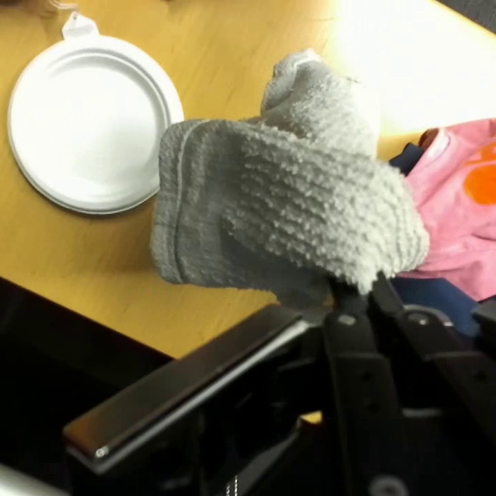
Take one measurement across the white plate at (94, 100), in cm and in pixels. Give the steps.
Physical size ≈ 17.8 cm
Edges: (62, 205), (120, 39)
Size in pixels = √((120 - 62)² + (205 - 39)²) = 176 px
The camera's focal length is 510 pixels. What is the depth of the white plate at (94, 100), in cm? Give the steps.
Distance = focal length · physical size / size in pixels = 510 · 17.8 / 176 = 51.6 cm
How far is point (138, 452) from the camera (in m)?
0.085
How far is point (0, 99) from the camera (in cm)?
51.8
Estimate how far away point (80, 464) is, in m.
0.081
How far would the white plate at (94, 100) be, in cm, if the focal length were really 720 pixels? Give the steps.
Distance = focal length · physical size / size in pixels = 720 · 17.8 / 176 = 72.8 cm
